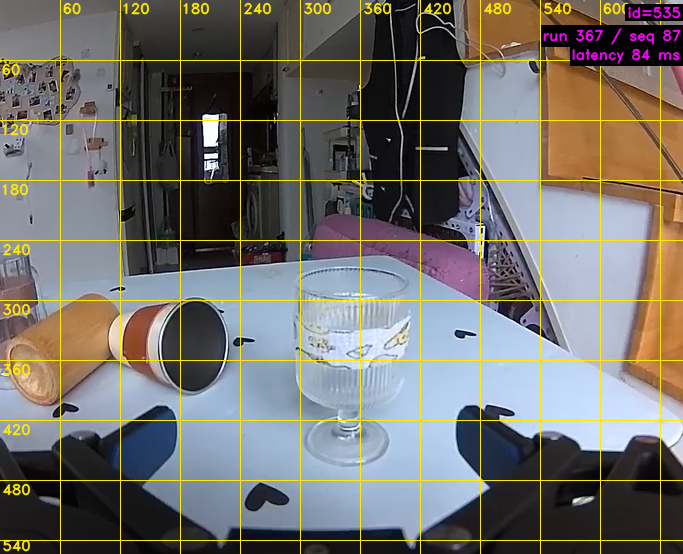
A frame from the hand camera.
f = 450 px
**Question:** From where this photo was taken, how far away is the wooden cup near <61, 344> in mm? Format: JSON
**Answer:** {"answer_mm": 324}

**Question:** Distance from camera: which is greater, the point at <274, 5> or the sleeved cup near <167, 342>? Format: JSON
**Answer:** {"answer": "point at <274, 5>"}

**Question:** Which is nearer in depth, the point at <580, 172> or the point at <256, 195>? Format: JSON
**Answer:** {"answer": "point at <580, 172>"}

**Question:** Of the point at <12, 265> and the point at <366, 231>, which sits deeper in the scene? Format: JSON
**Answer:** {"answer": "point at <366, 231>"}

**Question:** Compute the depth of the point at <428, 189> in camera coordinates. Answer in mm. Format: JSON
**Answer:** {"answer_mm": 973}

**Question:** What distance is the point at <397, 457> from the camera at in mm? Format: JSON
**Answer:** {"answer_mm": 287}

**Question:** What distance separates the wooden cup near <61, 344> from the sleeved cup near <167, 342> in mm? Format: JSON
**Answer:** {"answer_mm": 100}

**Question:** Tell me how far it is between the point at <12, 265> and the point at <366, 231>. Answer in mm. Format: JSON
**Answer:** {"answer_mm": 881}

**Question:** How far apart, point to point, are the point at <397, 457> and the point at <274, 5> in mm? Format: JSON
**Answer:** {"answer_mm": 2770}

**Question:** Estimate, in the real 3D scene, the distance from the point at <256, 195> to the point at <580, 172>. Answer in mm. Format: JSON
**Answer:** {"answer_mm": 3435}

